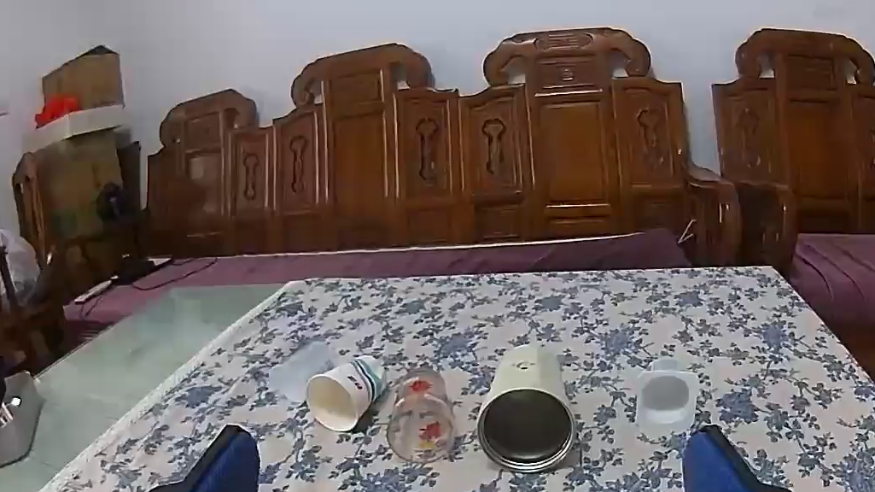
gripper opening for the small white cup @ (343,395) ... 64 millimeters
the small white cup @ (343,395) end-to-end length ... 94 millimeters
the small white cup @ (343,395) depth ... 560 millimeters
